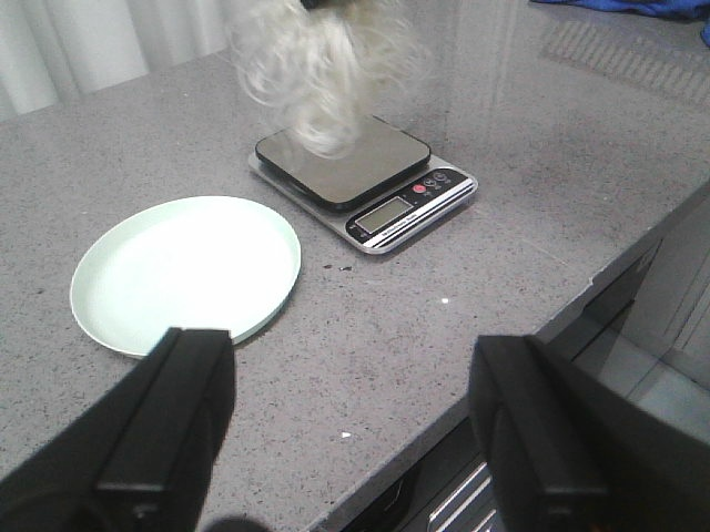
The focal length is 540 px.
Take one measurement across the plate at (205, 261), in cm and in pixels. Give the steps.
True size ~ 18.1 cm
Opposite edges: (69, 291), (300, 256)
Apparent size = sqrt((300 - 69)**2 + (291 - 256)**2) = 234 px
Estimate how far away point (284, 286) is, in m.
0.44
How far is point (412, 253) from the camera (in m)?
0.48
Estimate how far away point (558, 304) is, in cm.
43.2
